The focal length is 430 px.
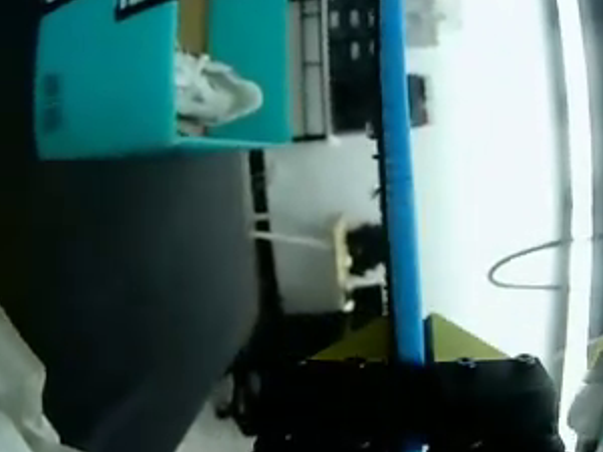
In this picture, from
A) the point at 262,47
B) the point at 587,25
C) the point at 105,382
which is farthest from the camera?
the point at 587,25

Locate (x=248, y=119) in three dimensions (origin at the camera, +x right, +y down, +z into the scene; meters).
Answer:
(-0.092, -0.170, 0.683)

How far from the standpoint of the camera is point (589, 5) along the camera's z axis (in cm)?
224.8

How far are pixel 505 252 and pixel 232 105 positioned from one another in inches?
118.97

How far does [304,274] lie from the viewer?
10.972 ft

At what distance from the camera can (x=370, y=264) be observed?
3100 millimetres

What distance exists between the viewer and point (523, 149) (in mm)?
2883

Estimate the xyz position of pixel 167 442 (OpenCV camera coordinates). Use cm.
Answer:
(-19.5, 29.0, 49.9)

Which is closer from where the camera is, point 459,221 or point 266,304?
point 459,221

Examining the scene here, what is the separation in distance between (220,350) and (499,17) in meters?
3.163

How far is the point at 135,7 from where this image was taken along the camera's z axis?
0.920ft

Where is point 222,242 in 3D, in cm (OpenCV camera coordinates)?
(-14.9, 3.2, 78.6)

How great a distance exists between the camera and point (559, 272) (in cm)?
299.7

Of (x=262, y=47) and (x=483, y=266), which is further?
(x=483, y=266)

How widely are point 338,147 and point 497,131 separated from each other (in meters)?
1.216

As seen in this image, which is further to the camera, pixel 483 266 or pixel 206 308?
pixel 483 266

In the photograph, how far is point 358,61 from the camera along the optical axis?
259.3 cm

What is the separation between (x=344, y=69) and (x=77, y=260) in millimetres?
2513

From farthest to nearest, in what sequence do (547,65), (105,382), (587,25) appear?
(547,65) → (587,25) → (105,382)

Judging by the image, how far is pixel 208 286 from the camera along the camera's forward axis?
2.325 feet

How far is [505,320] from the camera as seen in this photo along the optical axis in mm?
3161

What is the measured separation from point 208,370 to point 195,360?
0.146 ft

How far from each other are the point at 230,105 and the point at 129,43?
0.277 meters
